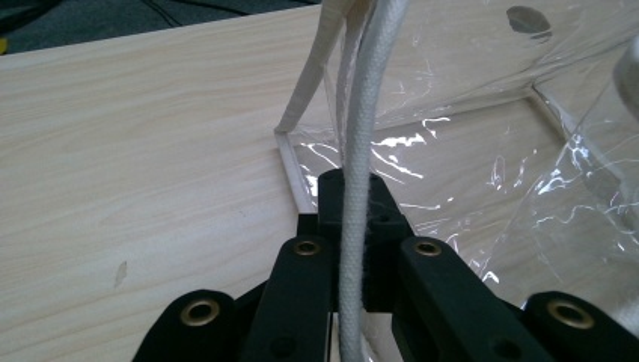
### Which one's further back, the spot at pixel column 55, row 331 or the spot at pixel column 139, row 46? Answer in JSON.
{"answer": "spot at pixel column 139, row 46"}

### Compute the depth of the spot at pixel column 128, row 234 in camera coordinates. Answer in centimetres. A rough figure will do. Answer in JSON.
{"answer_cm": 22}

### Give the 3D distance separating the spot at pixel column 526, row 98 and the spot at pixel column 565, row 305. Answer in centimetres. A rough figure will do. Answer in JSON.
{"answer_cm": 31}

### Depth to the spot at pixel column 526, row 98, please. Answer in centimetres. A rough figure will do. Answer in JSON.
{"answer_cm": 31}

